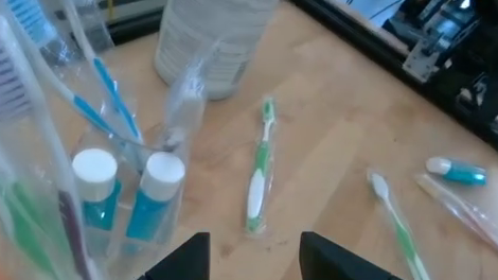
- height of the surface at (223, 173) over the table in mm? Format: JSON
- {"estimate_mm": 0}
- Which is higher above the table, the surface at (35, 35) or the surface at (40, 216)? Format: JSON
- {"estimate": "surface at (35, 35)"}
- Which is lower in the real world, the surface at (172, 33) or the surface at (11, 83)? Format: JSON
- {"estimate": "surface at (172, 33)"}
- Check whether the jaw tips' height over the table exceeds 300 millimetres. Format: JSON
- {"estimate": false}
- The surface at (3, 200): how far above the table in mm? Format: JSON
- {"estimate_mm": 117}
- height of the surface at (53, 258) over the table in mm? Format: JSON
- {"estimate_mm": 90}
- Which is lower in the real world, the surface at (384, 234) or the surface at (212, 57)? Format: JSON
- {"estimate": "surface at (384, 234)"}
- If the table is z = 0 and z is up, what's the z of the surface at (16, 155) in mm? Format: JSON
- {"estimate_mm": 132}
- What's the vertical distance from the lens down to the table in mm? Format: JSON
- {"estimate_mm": 249}
